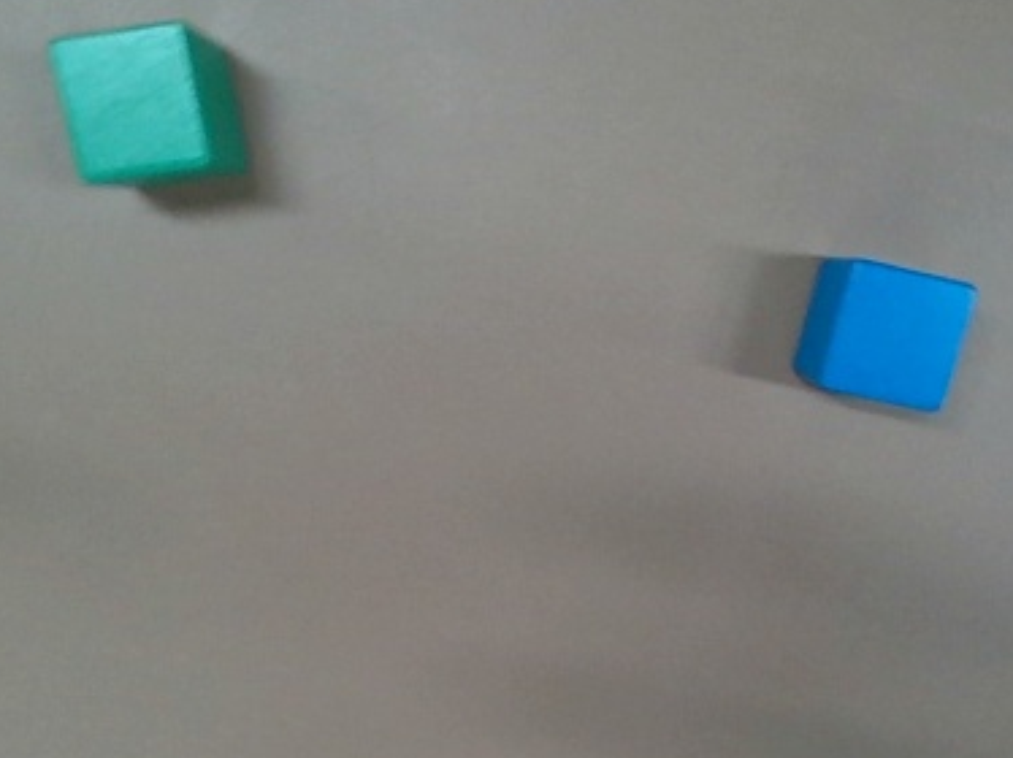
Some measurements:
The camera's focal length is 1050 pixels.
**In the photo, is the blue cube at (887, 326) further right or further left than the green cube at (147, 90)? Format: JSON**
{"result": "right"}

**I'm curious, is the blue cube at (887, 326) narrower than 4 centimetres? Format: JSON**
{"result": false}

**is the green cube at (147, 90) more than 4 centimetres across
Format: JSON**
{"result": true}

